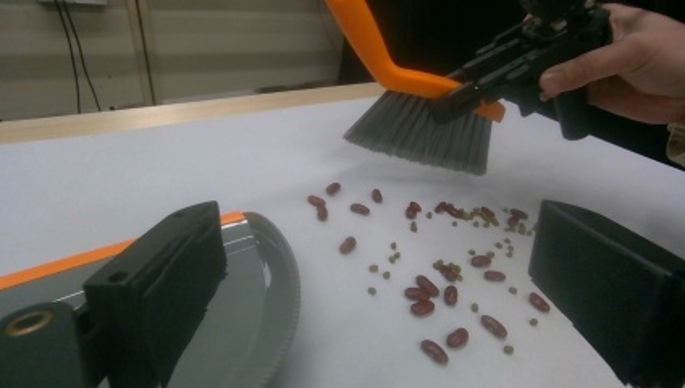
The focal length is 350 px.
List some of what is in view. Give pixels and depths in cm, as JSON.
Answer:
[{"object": "dustpan", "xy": [249, 322], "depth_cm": 19.5}]

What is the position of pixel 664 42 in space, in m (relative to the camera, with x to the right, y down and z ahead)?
(0.213, -0.100, 0.231)

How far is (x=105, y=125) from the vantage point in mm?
383

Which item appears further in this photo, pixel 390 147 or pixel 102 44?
pixel 102 44

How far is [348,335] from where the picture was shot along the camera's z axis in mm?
198

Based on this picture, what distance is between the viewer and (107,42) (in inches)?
45.39

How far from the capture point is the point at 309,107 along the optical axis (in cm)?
45.5

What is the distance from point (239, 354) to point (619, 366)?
0.16 metres

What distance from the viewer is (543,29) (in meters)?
0.27

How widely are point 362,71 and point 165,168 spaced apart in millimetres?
1356

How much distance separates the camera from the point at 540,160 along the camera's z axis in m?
0.43

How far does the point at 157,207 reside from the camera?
261mm

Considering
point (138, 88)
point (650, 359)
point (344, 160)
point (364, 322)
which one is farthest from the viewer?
point (138, 88)

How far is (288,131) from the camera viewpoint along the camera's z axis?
1.281 feet

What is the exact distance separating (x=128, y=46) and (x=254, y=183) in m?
1.22

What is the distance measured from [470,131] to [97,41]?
130.0cm

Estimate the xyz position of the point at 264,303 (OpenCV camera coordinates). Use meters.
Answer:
(-0.046, 0.064, 0.206)

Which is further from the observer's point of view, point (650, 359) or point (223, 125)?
point (223, 125)
